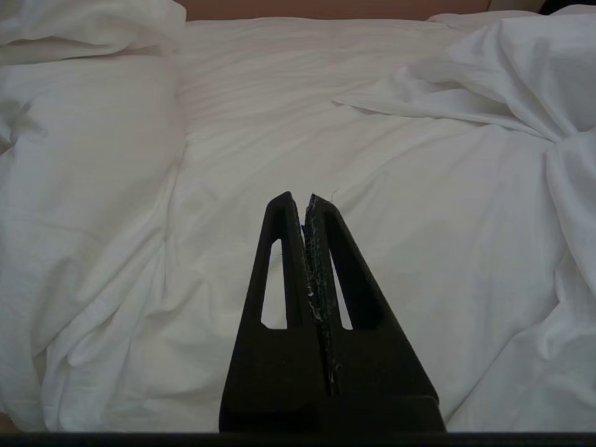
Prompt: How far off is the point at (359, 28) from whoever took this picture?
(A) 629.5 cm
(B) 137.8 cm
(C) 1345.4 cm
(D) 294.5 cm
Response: B

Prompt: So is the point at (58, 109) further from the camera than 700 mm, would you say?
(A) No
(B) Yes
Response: A

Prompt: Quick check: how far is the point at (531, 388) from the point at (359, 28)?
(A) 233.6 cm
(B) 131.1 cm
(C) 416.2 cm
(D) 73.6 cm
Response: B

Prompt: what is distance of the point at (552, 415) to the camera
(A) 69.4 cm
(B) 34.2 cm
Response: B

